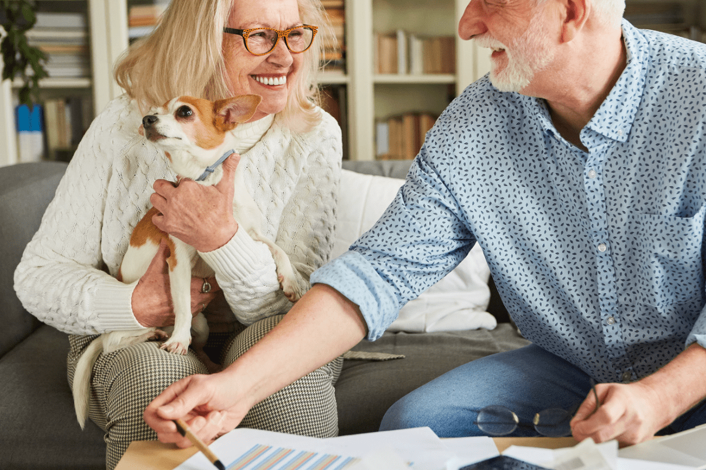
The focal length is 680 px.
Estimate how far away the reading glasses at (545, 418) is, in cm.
89.0
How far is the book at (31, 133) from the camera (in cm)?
304.1
